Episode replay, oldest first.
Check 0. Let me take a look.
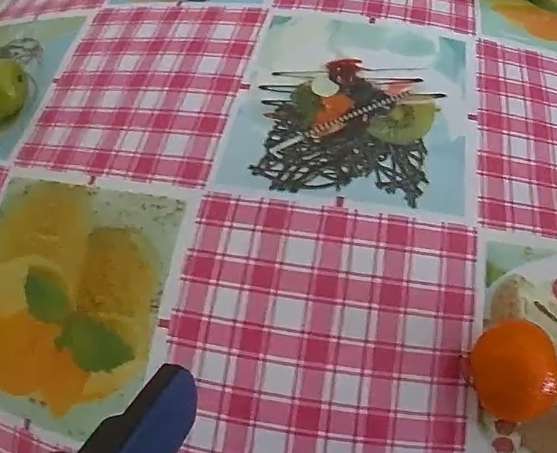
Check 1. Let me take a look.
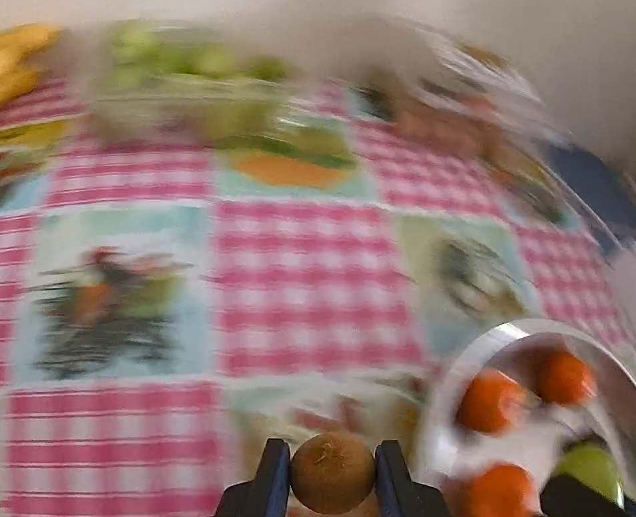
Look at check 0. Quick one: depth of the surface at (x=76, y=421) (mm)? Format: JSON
{"value_mm": 167}

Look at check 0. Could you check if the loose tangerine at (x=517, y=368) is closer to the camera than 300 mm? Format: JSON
{"value": true}

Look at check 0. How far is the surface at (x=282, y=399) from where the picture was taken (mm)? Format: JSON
{"value_mm": 164}

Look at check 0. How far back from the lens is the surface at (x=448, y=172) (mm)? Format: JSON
{"value_mm": 196}

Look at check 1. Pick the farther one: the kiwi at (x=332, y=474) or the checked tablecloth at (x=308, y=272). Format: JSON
{"value": "checked tablecloth"}

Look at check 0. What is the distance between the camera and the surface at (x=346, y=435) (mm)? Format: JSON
{"value_mm": 155}

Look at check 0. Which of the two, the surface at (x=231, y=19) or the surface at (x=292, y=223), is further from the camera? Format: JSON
{"value": "surface at (x=231, y=19)"}

